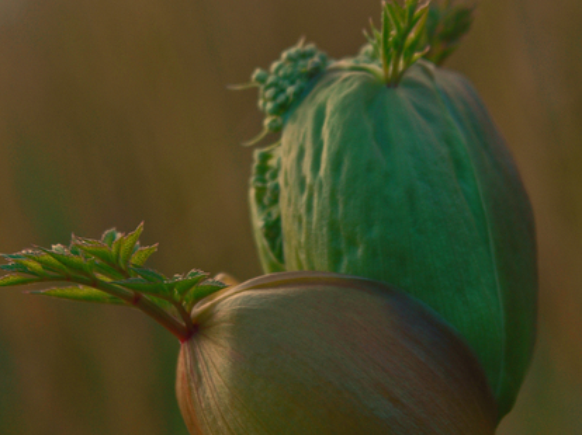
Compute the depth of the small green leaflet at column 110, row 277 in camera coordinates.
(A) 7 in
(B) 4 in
B
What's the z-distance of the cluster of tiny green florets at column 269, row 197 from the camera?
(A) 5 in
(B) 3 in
A
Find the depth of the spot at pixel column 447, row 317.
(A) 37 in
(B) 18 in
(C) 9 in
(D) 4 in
D
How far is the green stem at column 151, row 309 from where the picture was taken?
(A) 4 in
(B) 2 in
A
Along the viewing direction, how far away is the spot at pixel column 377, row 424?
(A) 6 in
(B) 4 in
B
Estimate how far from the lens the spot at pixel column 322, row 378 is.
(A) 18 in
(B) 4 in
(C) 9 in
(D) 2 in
B
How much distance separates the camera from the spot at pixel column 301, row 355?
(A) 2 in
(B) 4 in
B
